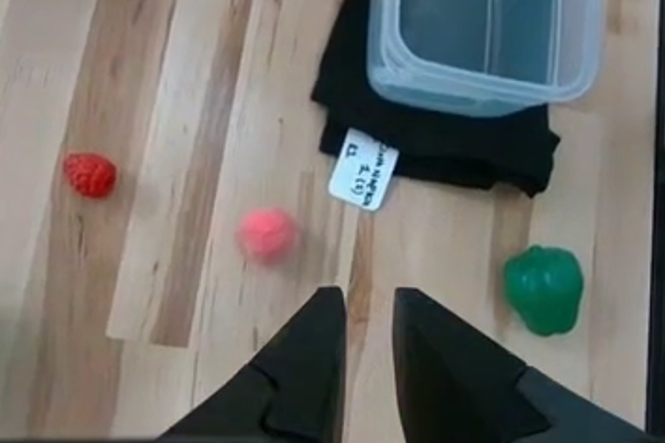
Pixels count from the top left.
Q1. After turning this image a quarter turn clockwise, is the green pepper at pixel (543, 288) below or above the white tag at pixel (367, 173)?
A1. Below

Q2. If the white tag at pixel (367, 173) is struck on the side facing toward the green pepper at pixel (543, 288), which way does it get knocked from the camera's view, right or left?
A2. Left

